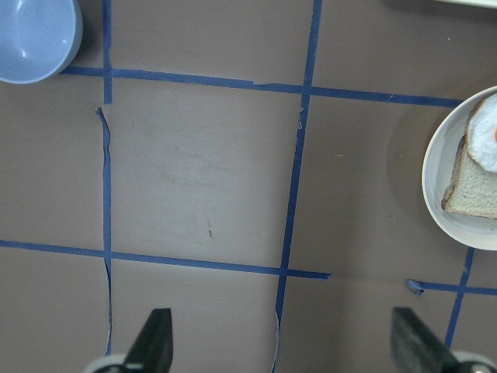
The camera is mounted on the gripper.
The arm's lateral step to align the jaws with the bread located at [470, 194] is 24.8 cm to the right.
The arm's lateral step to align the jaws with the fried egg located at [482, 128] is 24.8 cm to the right.
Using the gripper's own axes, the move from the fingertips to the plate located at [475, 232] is 26.7 cm to the right, 3.1 cm down and 29.0 cm forward.
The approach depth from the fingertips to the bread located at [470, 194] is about 27.6 cm.
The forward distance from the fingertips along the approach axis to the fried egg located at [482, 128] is 26.0 cm.
